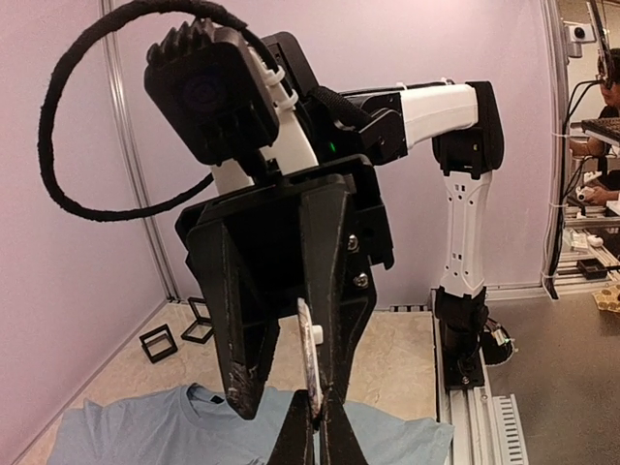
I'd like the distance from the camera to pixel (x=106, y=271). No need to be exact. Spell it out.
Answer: seven hundred thirty-seven millimetres
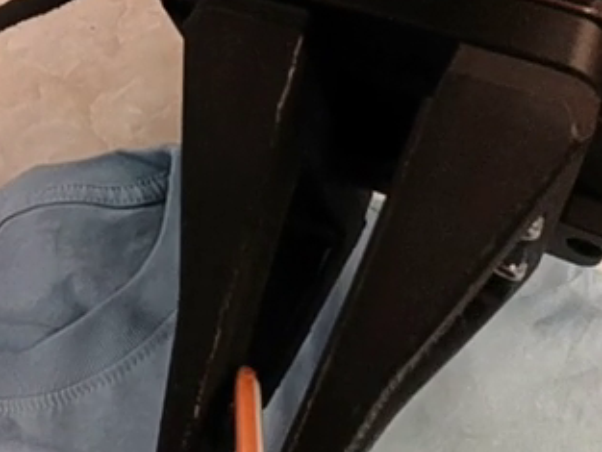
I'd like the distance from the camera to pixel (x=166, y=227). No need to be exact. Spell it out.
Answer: two hundred thirty-one millimetres
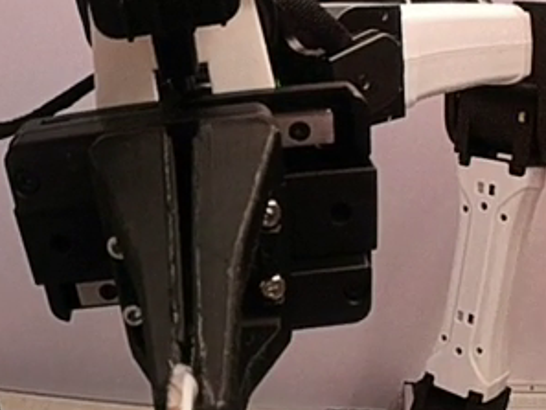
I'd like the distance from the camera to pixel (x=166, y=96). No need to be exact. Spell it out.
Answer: one hundred seventy-four millimetres
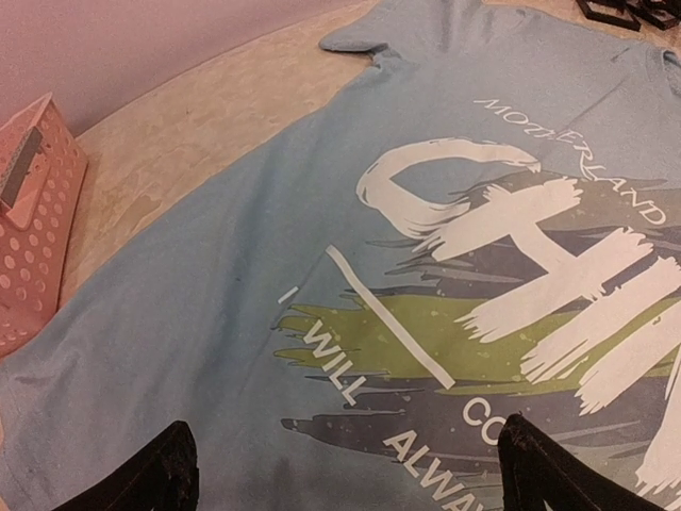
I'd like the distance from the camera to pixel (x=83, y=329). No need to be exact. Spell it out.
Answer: one hundred ninety-seven millimetres
